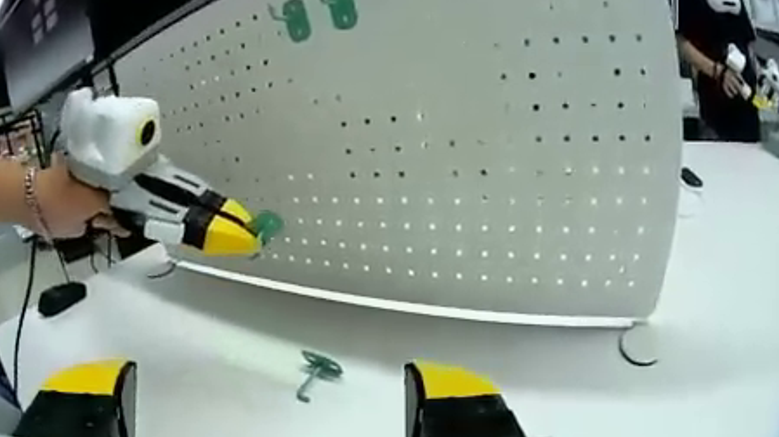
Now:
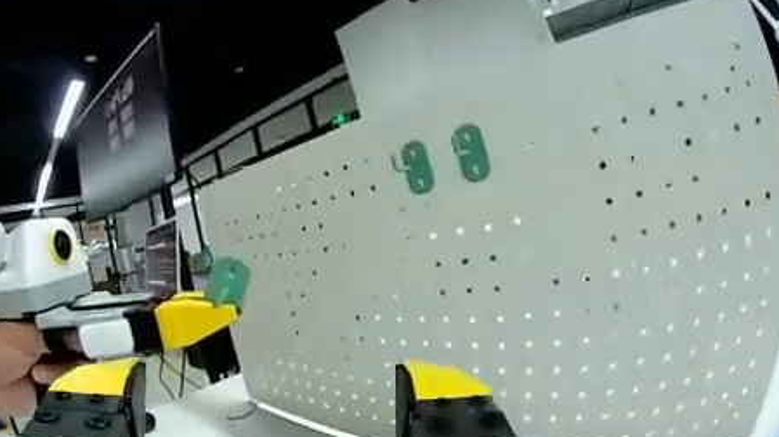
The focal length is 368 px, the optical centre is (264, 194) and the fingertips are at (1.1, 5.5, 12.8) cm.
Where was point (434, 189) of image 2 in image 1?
[310, 38]
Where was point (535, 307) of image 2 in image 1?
[432, 166]
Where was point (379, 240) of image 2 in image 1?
[264, 86]
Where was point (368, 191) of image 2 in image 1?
[254, 44]
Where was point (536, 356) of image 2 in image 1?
[438, 213]
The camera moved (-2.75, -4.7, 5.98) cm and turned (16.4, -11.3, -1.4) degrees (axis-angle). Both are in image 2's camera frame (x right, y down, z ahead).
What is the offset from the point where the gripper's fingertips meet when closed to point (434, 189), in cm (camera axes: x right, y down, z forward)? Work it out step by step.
In image 1: (310, 38)
Lens distortion: too large to triangulate
Depth ~ 28.4 cm
Right of the camera ~ 14.2 cm
Down from the camera ~ -0.4 cm
From the fingertips = (right, down, depth) - fingertips = (14.2, -0.4, 28.4) - (1.1, 5.5, 12.8) = (13.1, -5.9, 15.6) cm
If I closed now, would that point be between the fingertips? no
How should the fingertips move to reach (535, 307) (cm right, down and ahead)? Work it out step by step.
In image 1: (432, 166)
Lens distortion: too large to triangulate
Depth ~ 21.9 cm
Right of the camera ~ 21.1 cm
Down from the camera ~ 8.8 cm
From the fingertips = (right, down, depth) - fingertips = (21.1, 8.8, 21.9) - (1.1, 5.5, 12.8) = (20.0, 3.3, 9.1) cm
If I closed now, would that point be between the fingertips? no
